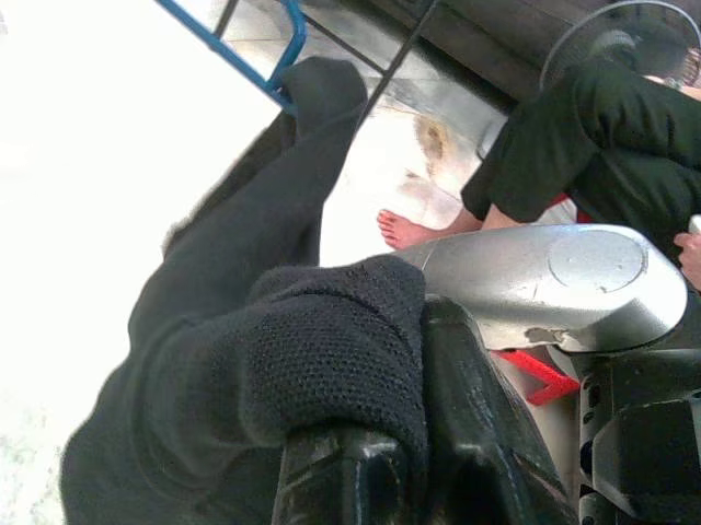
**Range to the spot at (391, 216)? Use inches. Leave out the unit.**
53.6

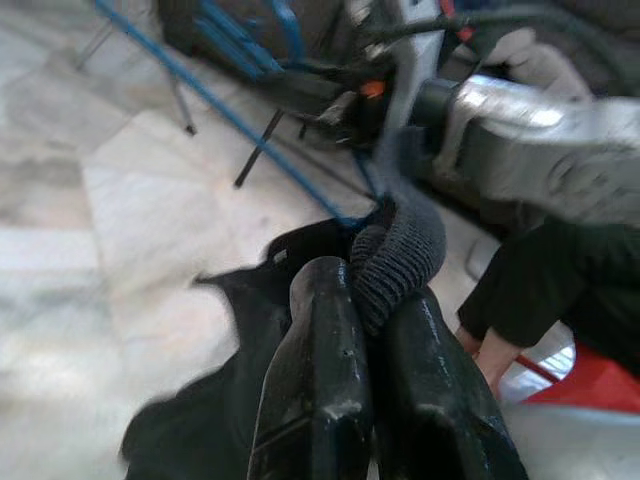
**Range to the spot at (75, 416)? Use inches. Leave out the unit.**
28.8

